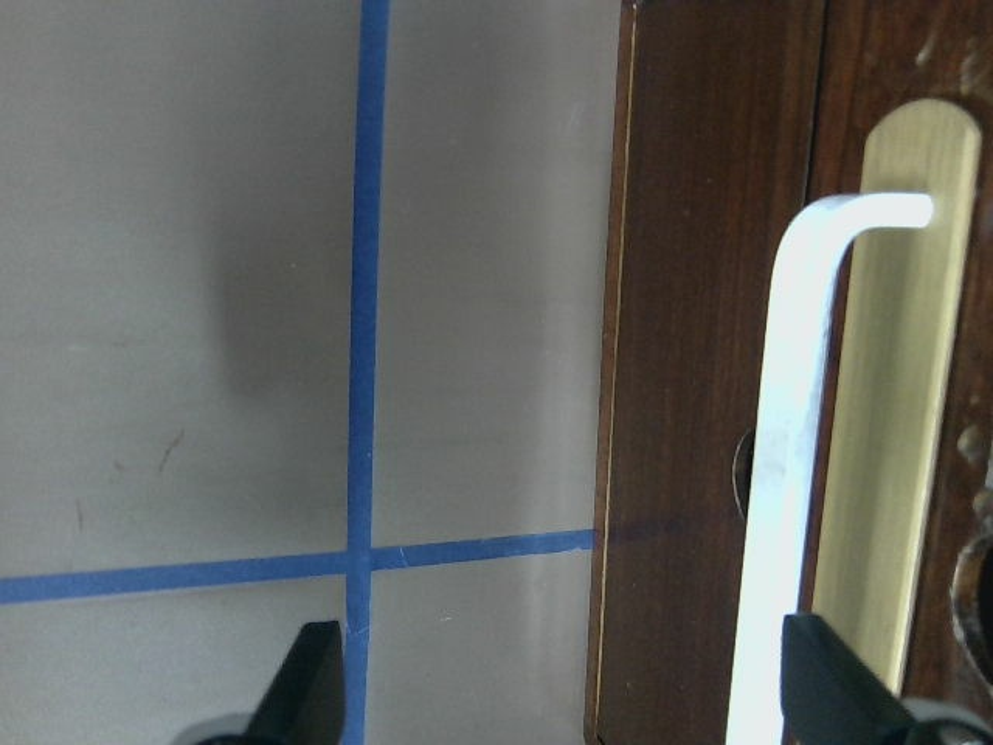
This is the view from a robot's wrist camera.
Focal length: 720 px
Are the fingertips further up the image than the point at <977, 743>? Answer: Yes.
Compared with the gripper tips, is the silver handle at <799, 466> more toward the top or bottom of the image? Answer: Top.
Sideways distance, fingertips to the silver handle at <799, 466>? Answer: Right: 0.06 meters.
